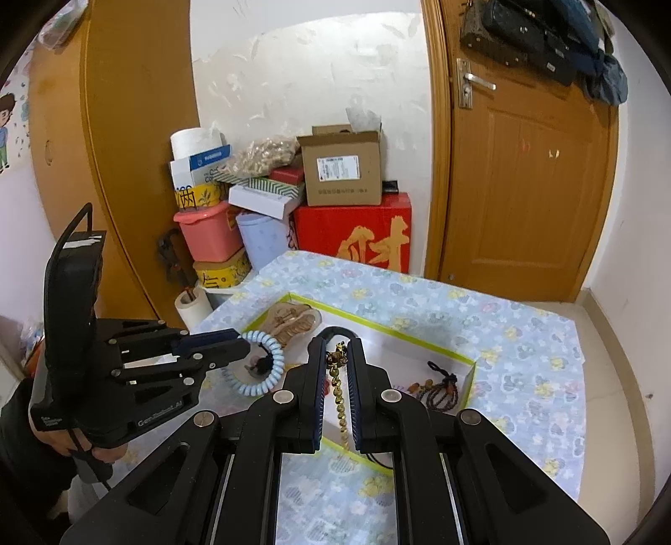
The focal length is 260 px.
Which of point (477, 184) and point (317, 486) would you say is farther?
point (477, 184)

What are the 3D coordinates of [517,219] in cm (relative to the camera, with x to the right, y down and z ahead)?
(72.2, -24.6, 80.9)

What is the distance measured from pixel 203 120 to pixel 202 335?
3.601ft

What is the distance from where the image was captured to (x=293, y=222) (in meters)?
0.88

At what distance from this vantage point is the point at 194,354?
0.15m

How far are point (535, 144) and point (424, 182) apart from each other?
0.49 meters

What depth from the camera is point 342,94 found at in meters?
0.73

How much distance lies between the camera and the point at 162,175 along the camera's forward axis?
72.9 cm

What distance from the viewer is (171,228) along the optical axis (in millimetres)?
823

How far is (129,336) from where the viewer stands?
0.15 meters

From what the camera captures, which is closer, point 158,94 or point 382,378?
point 382,378

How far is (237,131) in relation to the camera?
87.3 cm

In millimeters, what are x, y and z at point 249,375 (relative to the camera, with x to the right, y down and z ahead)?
(-106, 118, 296)

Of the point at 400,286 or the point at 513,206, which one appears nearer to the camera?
the point at 400,286

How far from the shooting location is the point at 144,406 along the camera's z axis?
0.327 ft

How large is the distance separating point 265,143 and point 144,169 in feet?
1.47

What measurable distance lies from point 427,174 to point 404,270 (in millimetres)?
371
